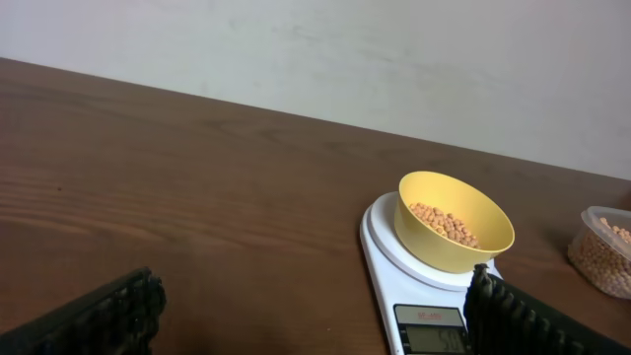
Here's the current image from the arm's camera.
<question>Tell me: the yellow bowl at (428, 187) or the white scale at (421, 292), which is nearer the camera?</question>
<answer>the white scale</answer>
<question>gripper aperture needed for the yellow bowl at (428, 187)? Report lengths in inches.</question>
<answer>4.3 inches</answer>
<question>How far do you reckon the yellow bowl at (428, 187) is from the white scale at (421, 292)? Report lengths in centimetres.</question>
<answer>12.4 centimetres</answer>
